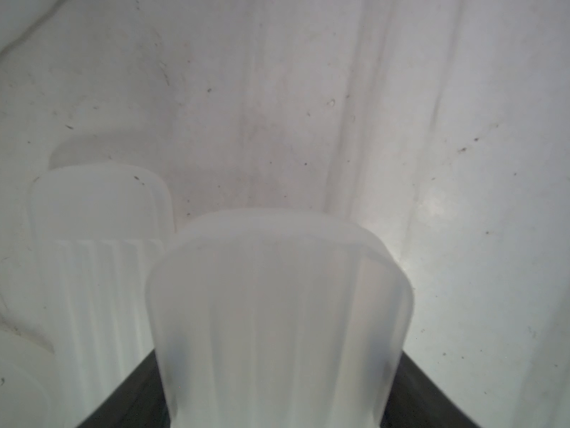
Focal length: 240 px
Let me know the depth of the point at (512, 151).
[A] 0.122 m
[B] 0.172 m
A
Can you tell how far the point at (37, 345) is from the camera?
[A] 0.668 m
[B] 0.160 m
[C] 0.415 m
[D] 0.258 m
B
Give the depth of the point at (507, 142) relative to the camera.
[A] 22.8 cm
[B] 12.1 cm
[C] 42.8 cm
B
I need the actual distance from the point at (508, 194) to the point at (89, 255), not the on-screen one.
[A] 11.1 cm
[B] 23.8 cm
B
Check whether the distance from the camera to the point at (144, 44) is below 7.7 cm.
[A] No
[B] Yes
A
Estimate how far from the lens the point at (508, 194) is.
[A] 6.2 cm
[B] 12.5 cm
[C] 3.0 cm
B
